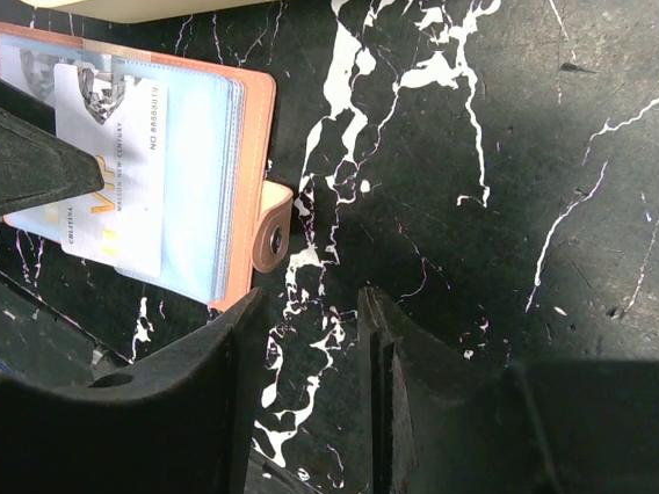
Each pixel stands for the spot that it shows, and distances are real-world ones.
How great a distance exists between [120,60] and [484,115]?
150 mm

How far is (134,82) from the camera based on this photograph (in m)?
0.188

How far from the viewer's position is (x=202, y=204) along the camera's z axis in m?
0.187

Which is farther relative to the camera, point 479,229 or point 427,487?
point 479,229

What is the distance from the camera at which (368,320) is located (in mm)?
122

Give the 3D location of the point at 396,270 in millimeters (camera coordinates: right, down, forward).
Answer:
(25, 9, 172)

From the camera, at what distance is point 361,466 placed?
0.664 ft

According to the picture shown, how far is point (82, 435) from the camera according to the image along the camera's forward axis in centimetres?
4.4

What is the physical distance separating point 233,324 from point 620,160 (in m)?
0.120

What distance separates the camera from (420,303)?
171 mm

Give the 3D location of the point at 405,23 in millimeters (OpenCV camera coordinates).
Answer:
(25, -74, 149)

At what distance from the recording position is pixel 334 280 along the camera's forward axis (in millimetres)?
184

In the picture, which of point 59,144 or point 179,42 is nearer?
point 59,144

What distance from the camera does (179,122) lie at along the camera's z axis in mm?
182

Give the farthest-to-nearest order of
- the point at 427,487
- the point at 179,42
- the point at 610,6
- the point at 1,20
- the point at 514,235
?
the point at 1,20 → the point at 179,42 → the point at 514,235 → the point at 610,6 → the point at 427,487

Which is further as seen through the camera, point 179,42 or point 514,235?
point 179,42

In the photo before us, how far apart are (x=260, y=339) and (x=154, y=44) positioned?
13.7 centimetres

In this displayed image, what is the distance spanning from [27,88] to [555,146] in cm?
22.8

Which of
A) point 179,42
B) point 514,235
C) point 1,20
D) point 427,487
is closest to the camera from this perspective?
point 427,487

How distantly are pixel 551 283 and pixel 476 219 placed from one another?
0.106ft

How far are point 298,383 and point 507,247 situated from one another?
10.9 centimetres

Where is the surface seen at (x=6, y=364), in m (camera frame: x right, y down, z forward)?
(-0.219, 0.080, 0.311)

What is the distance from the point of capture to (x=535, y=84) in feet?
0.451
